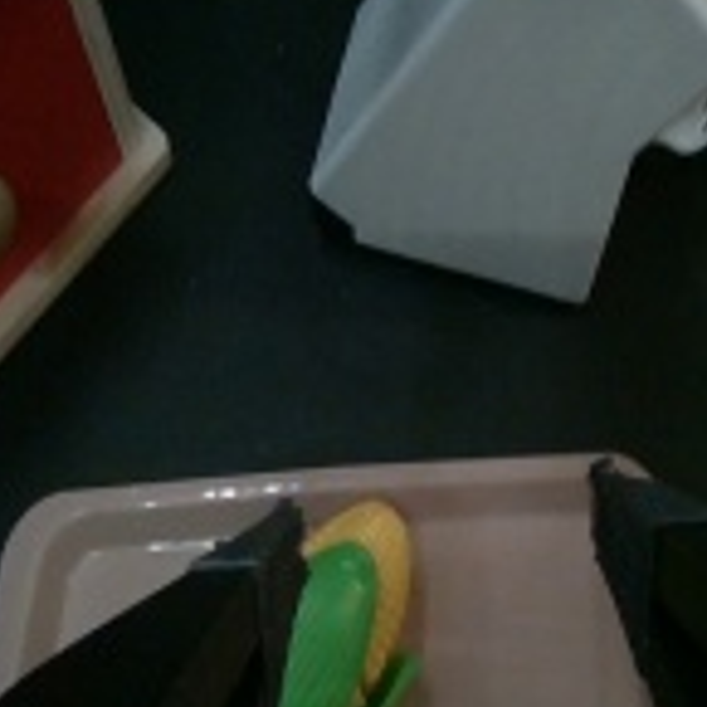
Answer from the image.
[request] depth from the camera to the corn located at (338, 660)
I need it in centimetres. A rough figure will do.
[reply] Approximately 22 centimetres.
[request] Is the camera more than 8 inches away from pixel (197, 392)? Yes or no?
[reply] Yes.
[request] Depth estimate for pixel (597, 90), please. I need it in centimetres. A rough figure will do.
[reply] That's 24 centimetres.
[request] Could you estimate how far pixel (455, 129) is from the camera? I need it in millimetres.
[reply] Somewhere near 270 millimetres.
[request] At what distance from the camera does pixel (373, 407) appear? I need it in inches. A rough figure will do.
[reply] Roughly 11 inches from the viewpoint.
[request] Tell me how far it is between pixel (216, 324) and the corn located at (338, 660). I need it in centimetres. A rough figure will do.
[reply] Around 13 centimetres.
